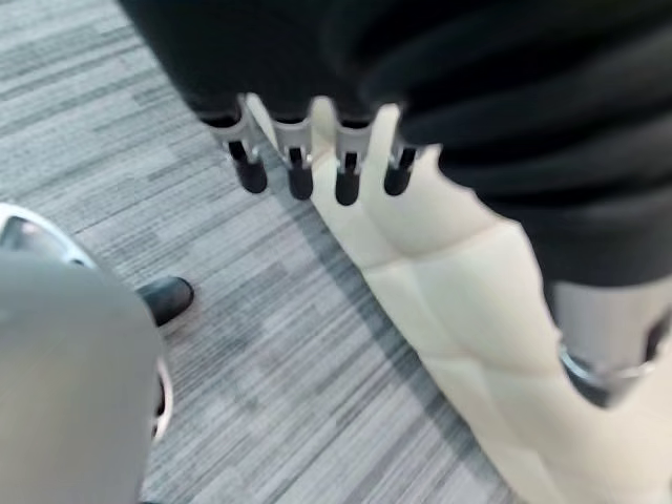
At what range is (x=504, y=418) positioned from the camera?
0.48 meters

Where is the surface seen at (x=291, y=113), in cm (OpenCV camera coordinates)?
(-1.3, -3.7, 7.9)

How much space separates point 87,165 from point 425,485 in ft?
2.90

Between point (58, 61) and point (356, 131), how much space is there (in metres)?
0.67

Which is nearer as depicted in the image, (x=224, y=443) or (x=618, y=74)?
(x=618, y=74)

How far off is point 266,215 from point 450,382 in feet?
1.51

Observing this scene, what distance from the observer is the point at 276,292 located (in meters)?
0.61

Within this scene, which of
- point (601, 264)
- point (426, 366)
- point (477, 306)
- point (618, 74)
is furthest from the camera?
point (426, 366)

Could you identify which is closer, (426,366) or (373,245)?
(373,245)

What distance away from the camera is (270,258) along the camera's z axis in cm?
61.8

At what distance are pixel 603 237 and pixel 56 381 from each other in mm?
260

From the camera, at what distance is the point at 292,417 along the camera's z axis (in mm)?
595

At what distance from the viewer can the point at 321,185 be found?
0.50 metres

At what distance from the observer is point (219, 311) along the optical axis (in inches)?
22.58

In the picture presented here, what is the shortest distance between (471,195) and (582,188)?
0.25m

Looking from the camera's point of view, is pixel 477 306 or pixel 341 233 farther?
pixel 341 233

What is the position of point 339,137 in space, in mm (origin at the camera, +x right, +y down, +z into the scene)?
(-2, -69, 173)

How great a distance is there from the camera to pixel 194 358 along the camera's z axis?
55.1cm

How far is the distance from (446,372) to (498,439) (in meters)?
0.15

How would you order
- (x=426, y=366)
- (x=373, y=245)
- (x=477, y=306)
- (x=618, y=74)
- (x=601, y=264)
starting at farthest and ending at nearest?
(x=426, y=366) > (x=373, y=245) > (x=477, y=306) > (x=601, y=264) > (x=618, y=74)

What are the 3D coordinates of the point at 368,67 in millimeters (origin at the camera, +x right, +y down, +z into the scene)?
(4, -34, 56)

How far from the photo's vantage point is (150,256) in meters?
0.54

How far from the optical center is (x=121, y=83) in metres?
0.56
